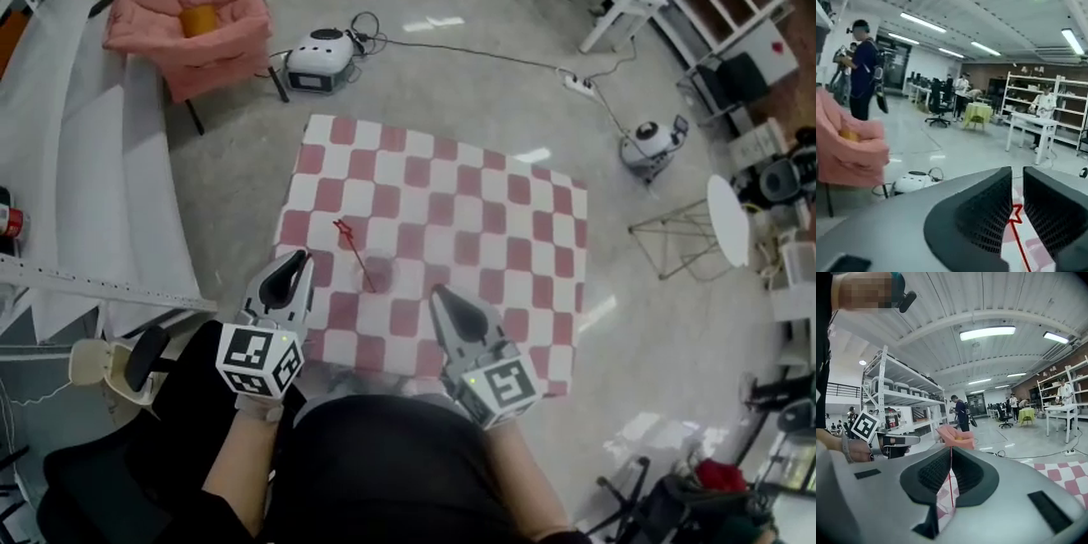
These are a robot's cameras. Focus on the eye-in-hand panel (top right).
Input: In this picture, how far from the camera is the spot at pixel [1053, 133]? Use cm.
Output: It's roughly 251 cm from the lens.
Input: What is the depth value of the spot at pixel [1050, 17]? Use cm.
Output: That's 197 cm.
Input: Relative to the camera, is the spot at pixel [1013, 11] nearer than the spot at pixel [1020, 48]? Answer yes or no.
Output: Yes.
